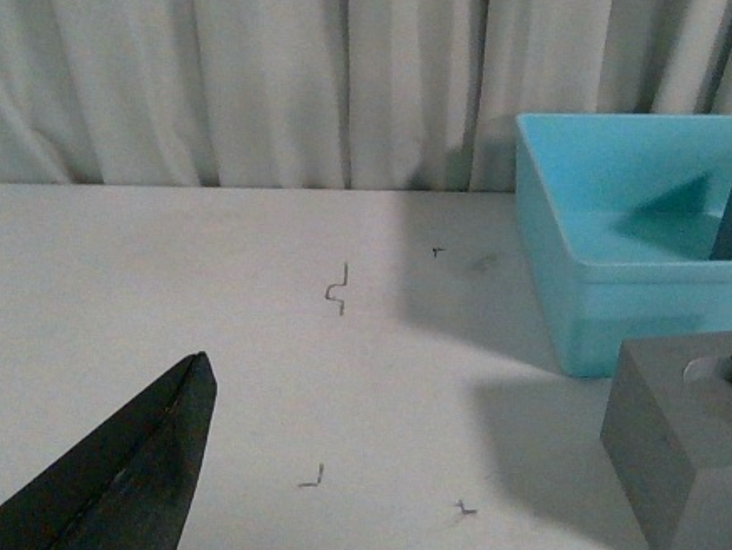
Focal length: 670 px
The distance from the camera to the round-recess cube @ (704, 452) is 12 inches.
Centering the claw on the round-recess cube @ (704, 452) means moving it 5 inches right and 7 inches down.
